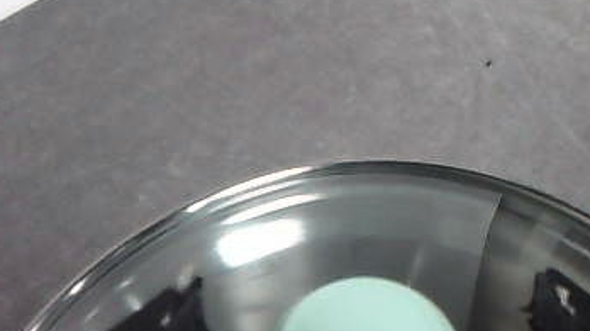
The lid at pixel <467, 238> is positioned to the gripper's right.
The camera depth at the lid at pixel <467, 238> is 20 cm.
